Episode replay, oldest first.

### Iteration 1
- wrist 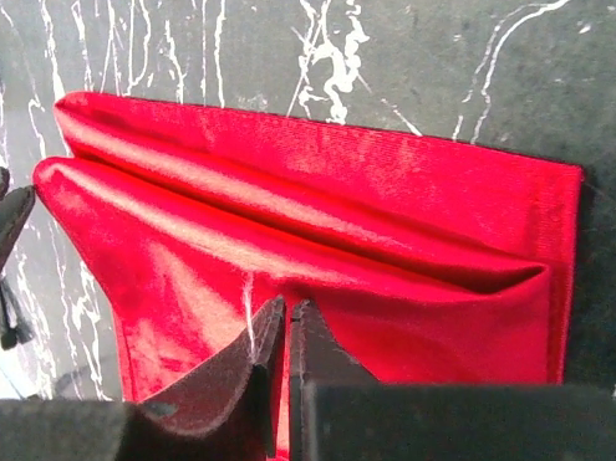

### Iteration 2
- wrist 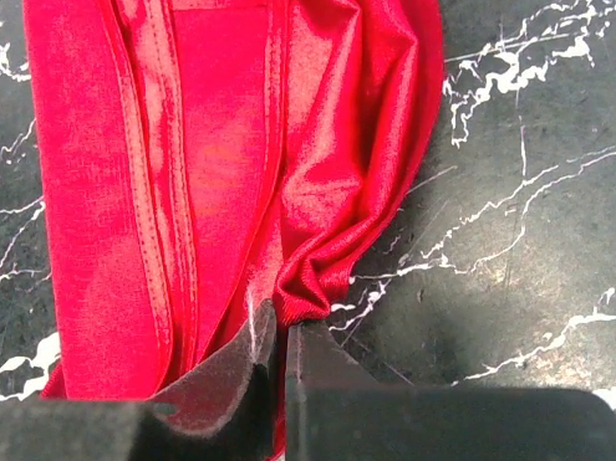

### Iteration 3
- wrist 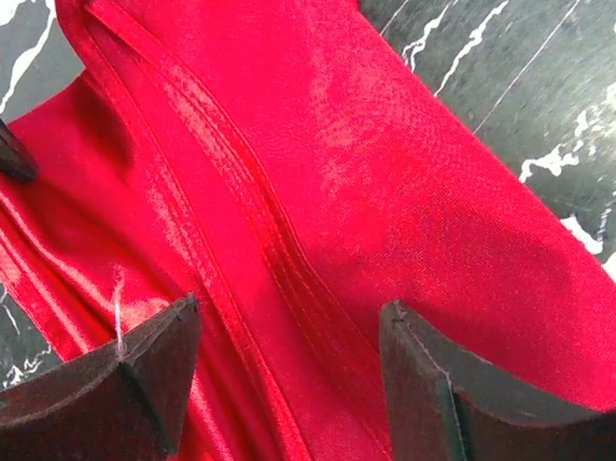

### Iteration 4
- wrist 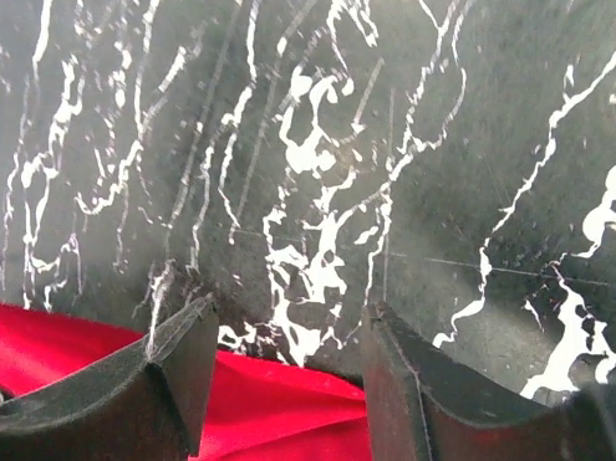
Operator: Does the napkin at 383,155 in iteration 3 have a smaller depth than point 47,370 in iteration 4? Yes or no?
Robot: Yes.
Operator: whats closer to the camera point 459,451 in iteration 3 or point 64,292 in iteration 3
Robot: point 459,451 in iteration 3
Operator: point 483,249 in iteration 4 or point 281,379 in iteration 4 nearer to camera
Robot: point 483,249 in iteration 4
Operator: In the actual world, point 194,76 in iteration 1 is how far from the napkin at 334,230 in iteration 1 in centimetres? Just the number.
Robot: 8
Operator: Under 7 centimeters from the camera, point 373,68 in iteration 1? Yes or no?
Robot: No.
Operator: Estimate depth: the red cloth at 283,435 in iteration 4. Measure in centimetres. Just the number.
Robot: 23
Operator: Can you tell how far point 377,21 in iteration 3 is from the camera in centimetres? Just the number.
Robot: 16
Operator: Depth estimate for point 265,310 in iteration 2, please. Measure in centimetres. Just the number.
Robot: 13
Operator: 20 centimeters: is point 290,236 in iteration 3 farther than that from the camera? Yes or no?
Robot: No.
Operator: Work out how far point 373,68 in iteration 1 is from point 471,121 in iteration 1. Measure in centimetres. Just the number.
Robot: 3
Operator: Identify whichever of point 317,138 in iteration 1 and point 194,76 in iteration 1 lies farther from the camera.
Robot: point 194,76 in iteration 1
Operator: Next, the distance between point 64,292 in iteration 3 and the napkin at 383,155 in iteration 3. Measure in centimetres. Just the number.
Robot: 10
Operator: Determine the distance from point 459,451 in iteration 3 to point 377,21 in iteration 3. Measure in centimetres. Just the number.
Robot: 13
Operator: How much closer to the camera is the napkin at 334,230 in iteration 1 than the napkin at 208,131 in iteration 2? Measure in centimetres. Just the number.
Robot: 7
